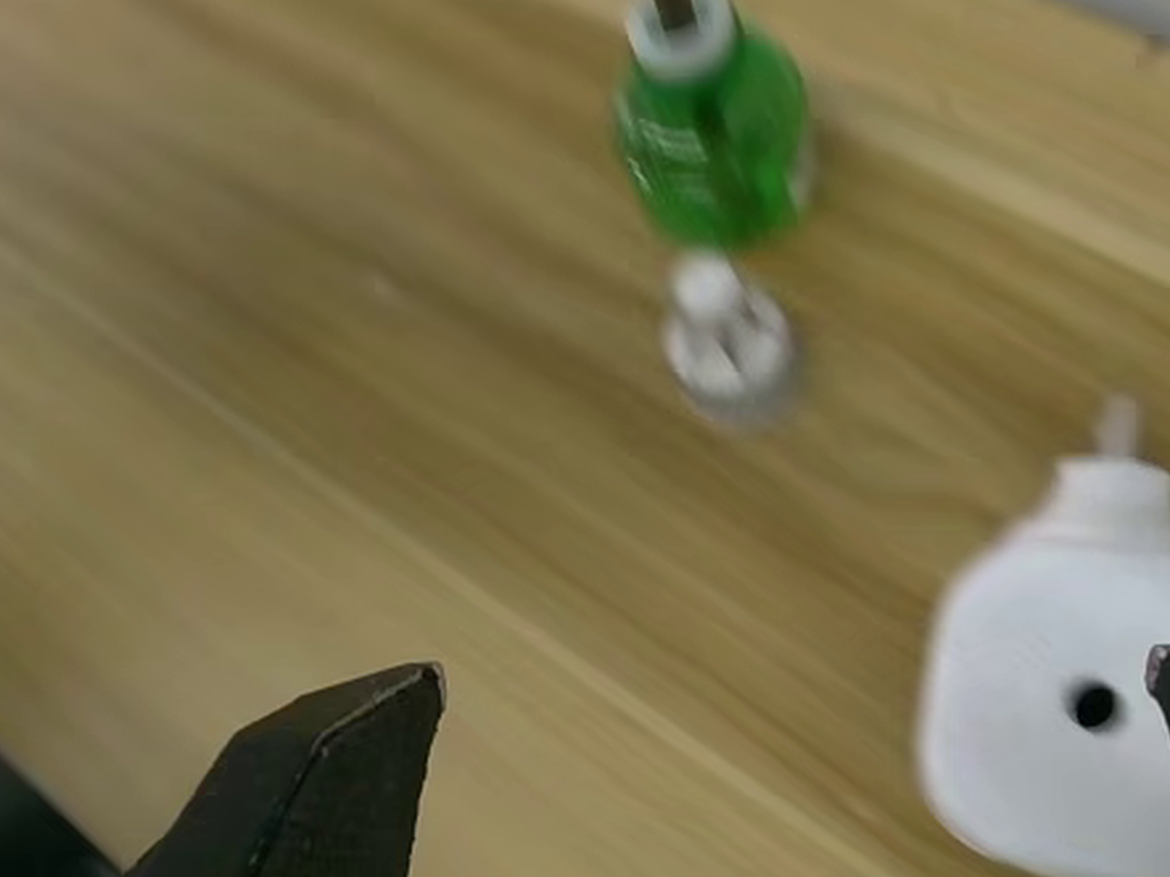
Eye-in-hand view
From the image, the width of the green liquid bottle near (717, 128) is estimated at 1.6 inches.
The white cap near (688, 54) lies at a distance from the green liquid bottle near (717, 128) of about 0.6 inches.
The image puts the green liquid bottle near (717, 128) at a depth of 8.1 inches.
